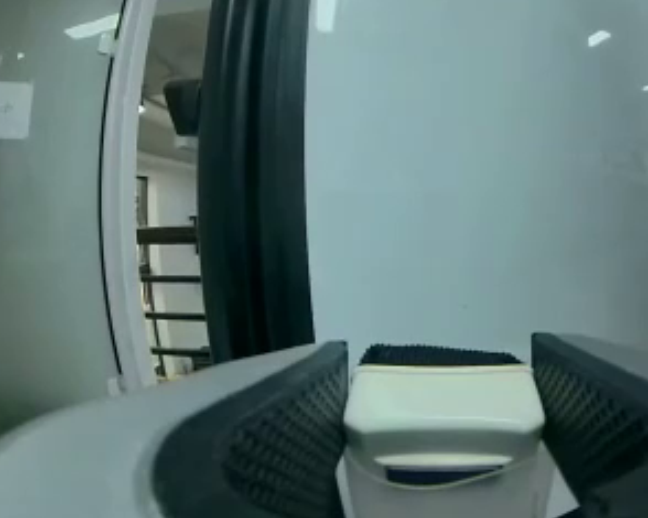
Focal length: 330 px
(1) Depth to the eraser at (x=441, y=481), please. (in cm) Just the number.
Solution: 7.5
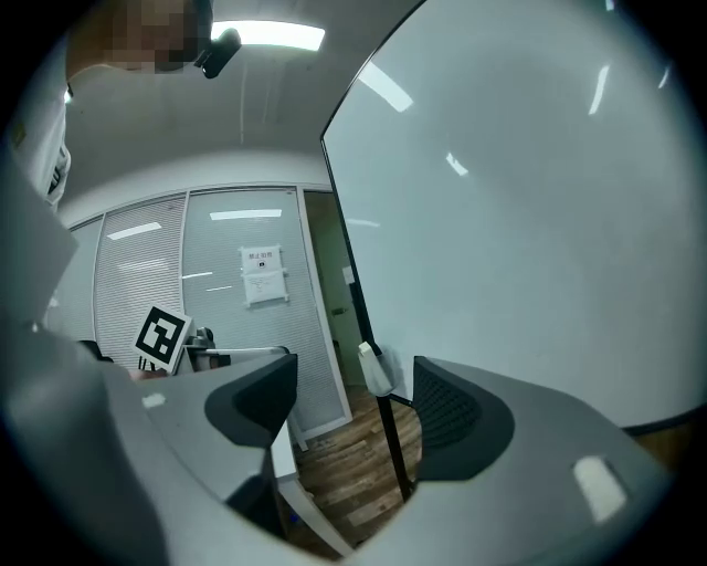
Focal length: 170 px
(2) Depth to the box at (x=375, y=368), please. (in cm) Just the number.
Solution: 32.6
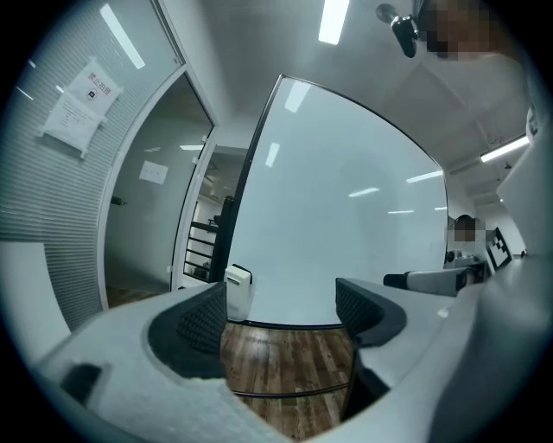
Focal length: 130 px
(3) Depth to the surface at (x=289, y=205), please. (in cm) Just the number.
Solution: 33.5
